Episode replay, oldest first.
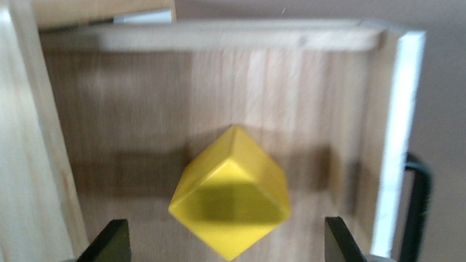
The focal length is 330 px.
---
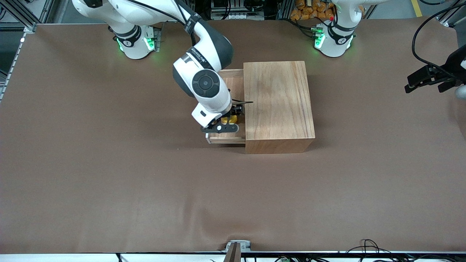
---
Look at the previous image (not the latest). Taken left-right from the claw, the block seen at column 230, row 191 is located 0.1 cm right.
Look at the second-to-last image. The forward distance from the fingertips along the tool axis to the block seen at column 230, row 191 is 0.6 cm.
